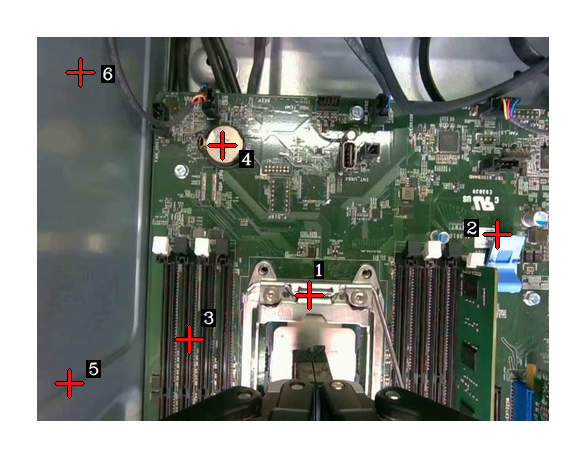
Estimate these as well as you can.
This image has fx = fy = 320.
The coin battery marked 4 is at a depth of 16.7 cm.
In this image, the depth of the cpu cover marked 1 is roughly 16.7 cm.
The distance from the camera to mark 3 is 16.8 cm.
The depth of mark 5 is 11.5 cm.
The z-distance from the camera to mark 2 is 17.4 cm.
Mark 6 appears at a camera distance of 11.7 cm.
